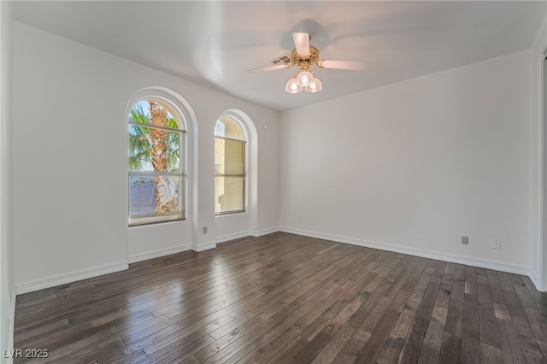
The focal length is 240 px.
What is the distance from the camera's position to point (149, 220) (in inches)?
147

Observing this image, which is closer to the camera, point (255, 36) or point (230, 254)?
point (255, 36)

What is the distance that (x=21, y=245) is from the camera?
2.48m

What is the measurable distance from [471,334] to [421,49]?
299cm

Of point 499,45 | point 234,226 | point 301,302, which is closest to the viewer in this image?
point 301,302

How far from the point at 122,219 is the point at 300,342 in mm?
2716

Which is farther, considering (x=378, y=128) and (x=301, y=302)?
(x=378, y=128)

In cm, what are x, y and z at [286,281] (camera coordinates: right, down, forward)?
(16, 118, 286)

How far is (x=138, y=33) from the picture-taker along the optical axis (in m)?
2.62

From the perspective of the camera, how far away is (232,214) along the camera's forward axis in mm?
4926

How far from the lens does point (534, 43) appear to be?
279 centimetres

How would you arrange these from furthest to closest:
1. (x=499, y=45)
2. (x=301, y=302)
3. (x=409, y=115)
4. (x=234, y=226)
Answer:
(x=234, y=226) > (x=409, y=115) > (x=499, y=45) > (x=301, y=302)

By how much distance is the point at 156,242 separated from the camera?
371cm

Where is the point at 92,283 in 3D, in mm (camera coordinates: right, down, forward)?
(-2075, 1162, 2770)

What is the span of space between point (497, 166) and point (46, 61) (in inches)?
220

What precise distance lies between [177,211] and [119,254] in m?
1.10

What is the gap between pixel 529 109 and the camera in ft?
9.79

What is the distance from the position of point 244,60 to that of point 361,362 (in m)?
3.33

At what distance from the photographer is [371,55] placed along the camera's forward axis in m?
3.04

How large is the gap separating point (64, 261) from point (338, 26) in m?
3.93

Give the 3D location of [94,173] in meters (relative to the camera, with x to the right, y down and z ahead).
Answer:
(-2.21, -0.10, 2.98)

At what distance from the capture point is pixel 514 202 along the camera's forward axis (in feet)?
10.2

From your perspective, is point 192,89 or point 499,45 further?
point 192,89
